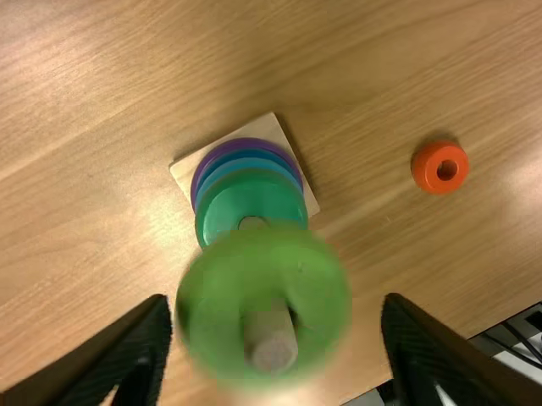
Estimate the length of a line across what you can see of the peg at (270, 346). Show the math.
Physical size ≈ 1.6 cm
Edge pixels: (269, 310), (271, 374)
Size in pixels = √((271 - 269)² + (374 - 310)²) = 64 px
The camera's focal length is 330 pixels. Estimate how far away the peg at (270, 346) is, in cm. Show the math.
Distance = focal length · physical size / size in pixels = 330 · 1.6 / 64 = 8.2 cm
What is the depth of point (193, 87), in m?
0.236
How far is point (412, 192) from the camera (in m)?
0.282
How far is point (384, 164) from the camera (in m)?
0.272
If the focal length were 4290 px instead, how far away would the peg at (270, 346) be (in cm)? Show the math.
Distance = focal length · physical size / size in pixels = 4290 · 1.6 / 64 = 107.2 cm
